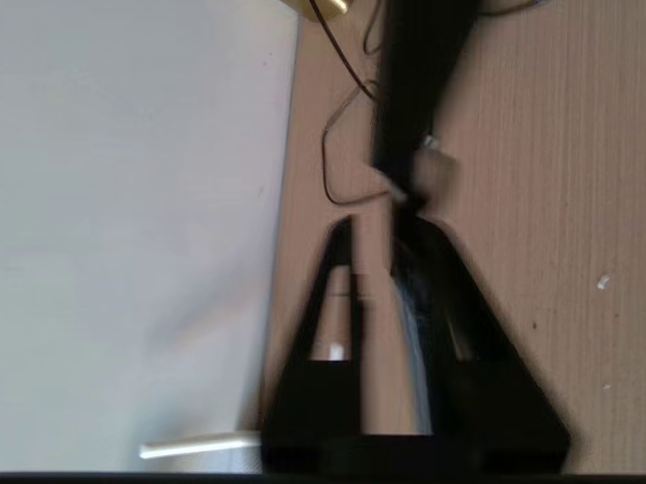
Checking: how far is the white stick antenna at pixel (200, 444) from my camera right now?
46.5 cm.
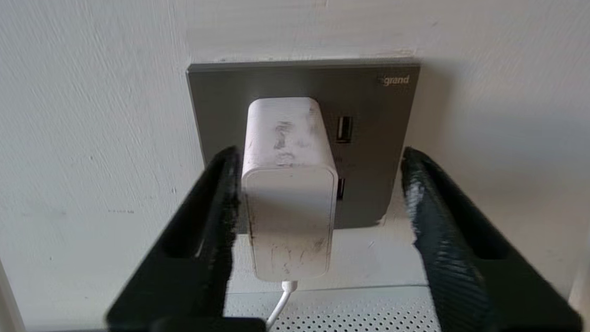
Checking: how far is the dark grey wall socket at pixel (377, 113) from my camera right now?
14.5 cm.
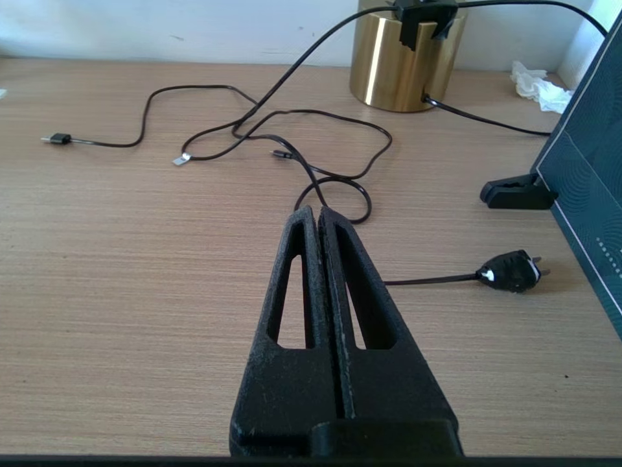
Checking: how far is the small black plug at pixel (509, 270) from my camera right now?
35.4 cm.
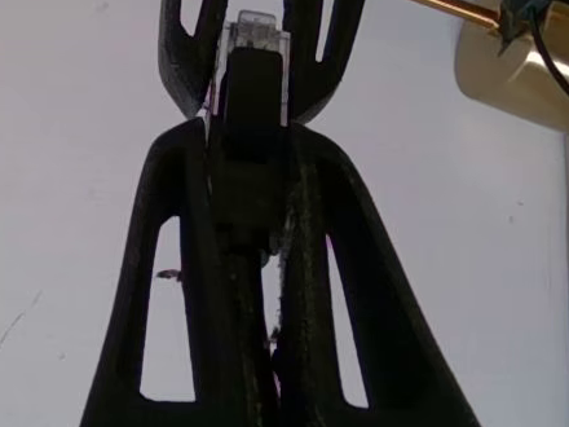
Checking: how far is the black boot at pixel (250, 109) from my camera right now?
12.9 cm.
